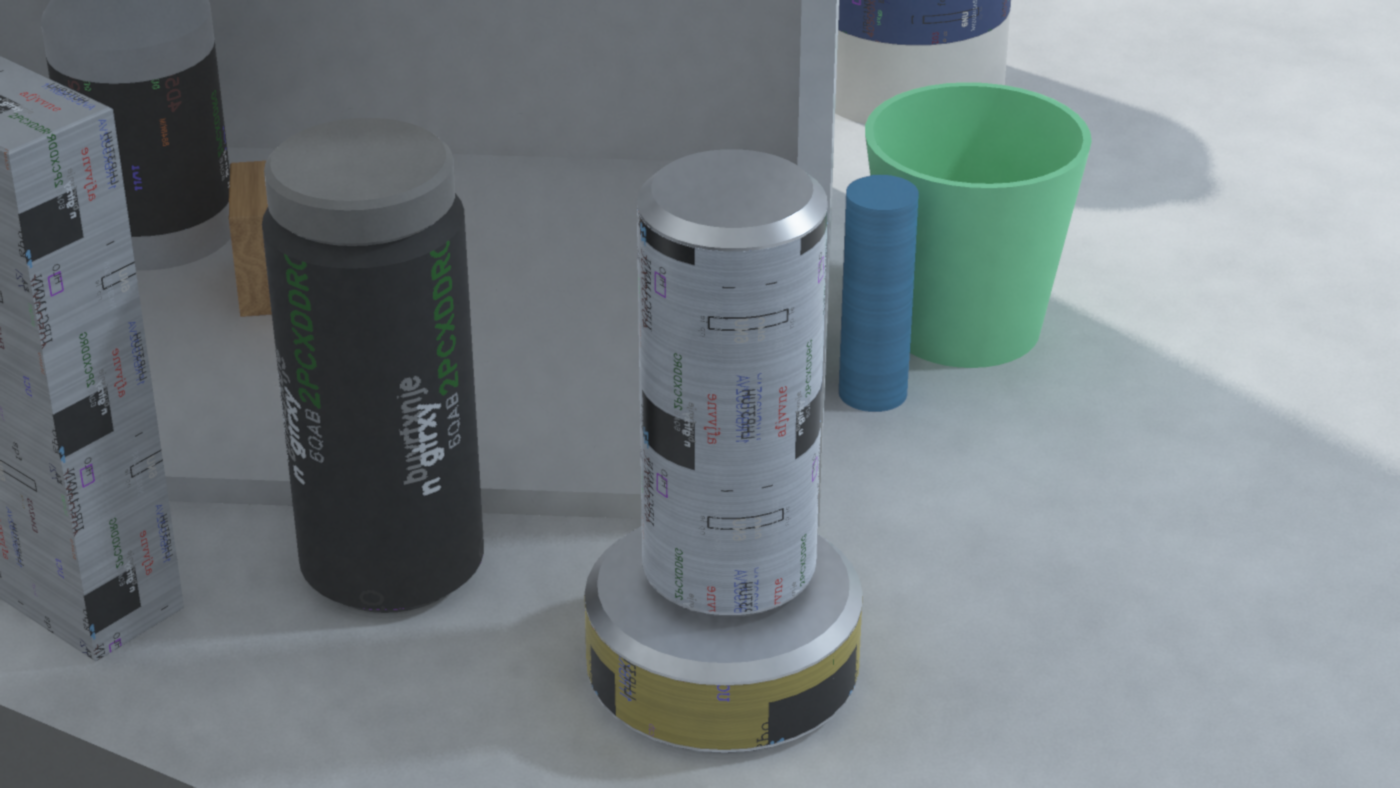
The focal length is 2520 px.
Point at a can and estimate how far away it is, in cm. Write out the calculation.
Pixel: (730, 379)
Endpoints: (732, 149), (732, 616)
Size in pixels = 616 - 149 = 467 px
Actual size ≈ 13.9 cm
Distance = focal length · actual size / size in pixels = 2520 · 13.9 / 467 = 75.0 cm
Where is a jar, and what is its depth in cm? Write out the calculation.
Pixel: (375, 361)
Endpoints: (357, 118), (386, 612)
Size in pixels = √((386 - 357)² + (612 - 118)²) = 495 px
Actual size ≈ 15.8 cm
Distance = focal length · actual size / size in pixels = 2520 · 15.8 / 495 = 80.4 cm
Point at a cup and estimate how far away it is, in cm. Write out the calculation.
Pixel: (981, 228)
Endpoints: (918, 356), (991, 84)
Size in pixels = √((991 - 918)² + (356 - 84)²) = 282 px
Actual size ≈ 10.6 cm
Distance = focal length · actual size / size in pixels = 2520 · 10.6 / 282 = 94.7 cm
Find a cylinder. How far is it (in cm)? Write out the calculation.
Pixel: (877, 292)
Endpoints: (873, 411), (882, 175)
Size in pixels = √((882 - 873)² + (411 - 175)²) = 236 px
Actual size ≈ 8.7 cm
Distance = focal length · actual size / size in pixels = 2520 · 8.7 / 236 = 92.9 cm
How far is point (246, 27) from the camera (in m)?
1.022
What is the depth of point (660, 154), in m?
1.042
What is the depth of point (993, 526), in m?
0.850
